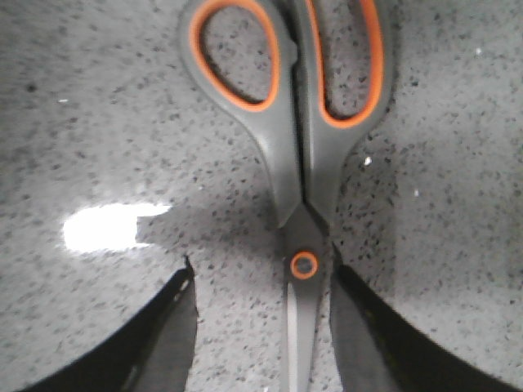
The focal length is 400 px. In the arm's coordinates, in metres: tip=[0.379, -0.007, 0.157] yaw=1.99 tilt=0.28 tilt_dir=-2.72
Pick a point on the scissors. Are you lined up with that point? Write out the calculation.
Scissors: at (288, 163)
Where the gripper would land: (265, 256)
Offset right in the picture ≈ 0.010 m
Offset up in the picture ≈ 0.037 m
Picture right, in the arm's axes = (cos(yaw), sin(yaw)) = (cos(1.99), sin(1.99)) = (-0.407, 0.913)
Picture up, in the arm's axes = (-sin(yaw), cos(yaw)) = (-0.913, -0.407)
Move = offset right × picture right + offset up × picture up = 0.010 × (-0.407, 0.913) + 0.037 × (-0.913, -0.407) = (-0.038, -0.006) m
Target = tip + move = (0.379, -0.007) + (-0.038, -0.006) = (0.341, -0.013) m
Distance to move = √((-0.038)² + (-0.006)²) = 0.038 m
Lined up (within 0.02 m)? 0.038 ≥ 0.02, so no
